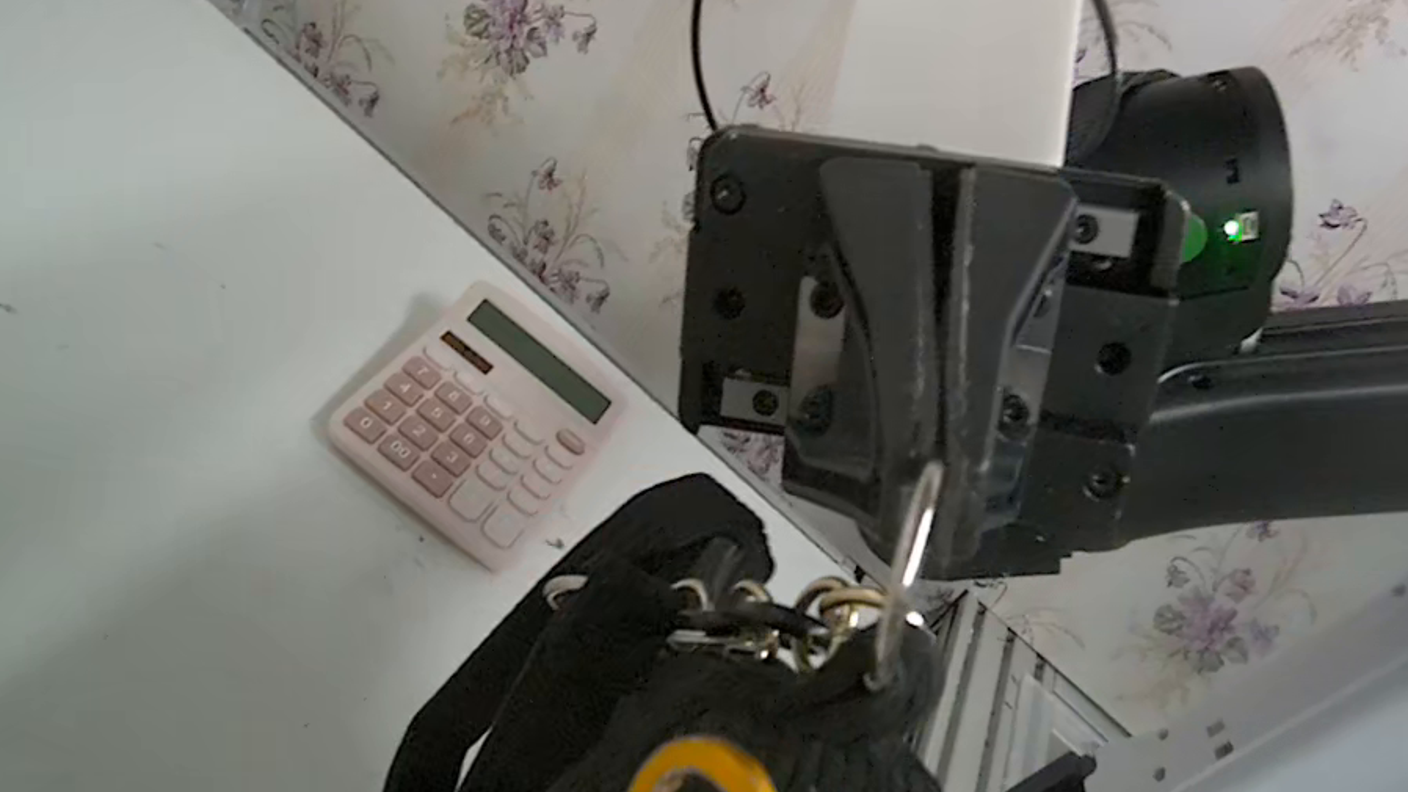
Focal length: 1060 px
Width of the pink calculator at pixel (480,424) please.
0.12 m
What's the depth of the pink calculator at pixel (480,424) in this frame?
0.59 m
